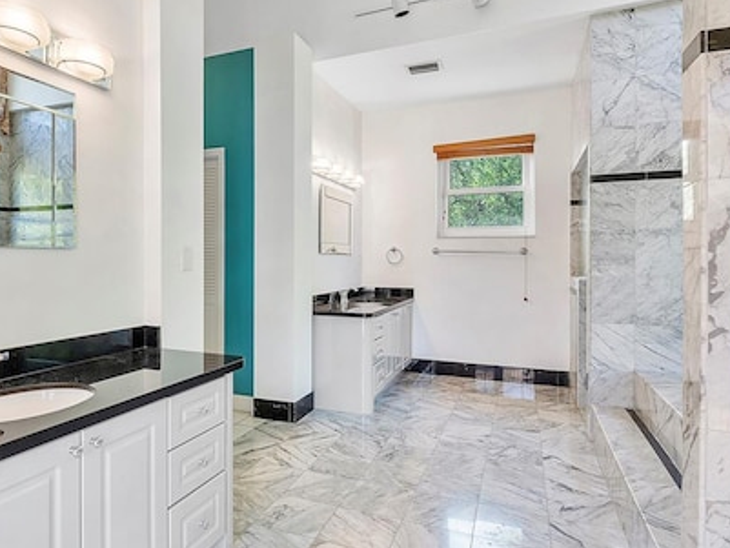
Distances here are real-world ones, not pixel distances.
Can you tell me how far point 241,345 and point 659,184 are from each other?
10.2 feet

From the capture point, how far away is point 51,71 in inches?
69.2

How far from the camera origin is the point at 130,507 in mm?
1441

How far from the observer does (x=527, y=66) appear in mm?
4458

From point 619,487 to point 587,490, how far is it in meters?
0.27

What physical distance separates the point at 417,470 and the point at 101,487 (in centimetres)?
212

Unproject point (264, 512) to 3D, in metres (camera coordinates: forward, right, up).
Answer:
(2.46, -0.51, -1.18)

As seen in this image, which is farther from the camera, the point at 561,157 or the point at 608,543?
the point at 561,157

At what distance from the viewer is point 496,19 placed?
3.33 metres

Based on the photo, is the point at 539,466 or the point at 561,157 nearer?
the point at 539,466

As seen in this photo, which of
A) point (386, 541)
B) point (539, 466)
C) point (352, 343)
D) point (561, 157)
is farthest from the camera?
point (561, 157)

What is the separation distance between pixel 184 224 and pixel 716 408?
2094 millimetres

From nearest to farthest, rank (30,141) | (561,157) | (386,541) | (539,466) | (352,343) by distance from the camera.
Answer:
(30,141), (386,541), (539,466), (352,343), (561,157)

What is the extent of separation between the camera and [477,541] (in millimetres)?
2373

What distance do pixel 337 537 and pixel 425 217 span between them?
3.77m

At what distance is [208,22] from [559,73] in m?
3.04

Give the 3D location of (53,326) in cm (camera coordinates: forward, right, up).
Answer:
(178, -120, -20)

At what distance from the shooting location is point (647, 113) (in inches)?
143

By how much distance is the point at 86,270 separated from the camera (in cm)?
191

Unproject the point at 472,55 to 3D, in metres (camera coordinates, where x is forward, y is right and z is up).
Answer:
(4.14, 0.81, 1.73)

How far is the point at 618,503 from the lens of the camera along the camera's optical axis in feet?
9.04

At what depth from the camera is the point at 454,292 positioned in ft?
18.0

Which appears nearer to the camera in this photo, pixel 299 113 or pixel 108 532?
pixel 108 532
